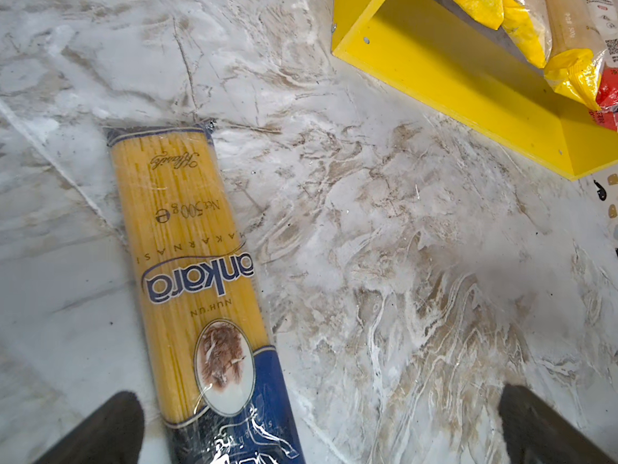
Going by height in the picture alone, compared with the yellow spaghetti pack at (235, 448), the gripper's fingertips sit higher.
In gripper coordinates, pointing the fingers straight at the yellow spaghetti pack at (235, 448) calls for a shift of 2.1 inches left and 5.5 inches down.
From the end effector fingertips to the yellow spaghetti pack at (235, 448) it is 6.6 inches.
